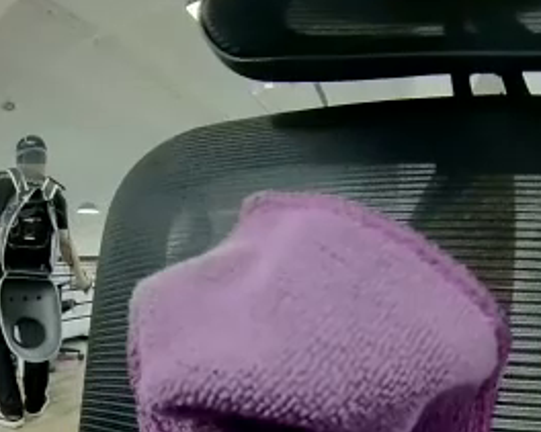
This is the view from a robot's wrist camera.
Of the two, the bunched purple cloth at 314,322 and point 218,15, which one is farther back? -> Point 218,15 is further.
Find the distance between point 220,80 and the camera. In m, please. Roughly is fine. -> It's about 4.03 m away.
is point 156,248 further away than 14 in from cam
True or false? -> false
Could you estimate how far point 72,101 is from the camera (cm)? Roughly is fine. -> Its depth is about 388 cm.
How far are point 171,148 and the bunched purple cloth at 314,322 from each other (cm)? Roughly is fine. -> 18 cm or so.
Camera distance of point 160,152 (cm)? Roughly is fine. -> The camera is 21 cm from point 160,152.
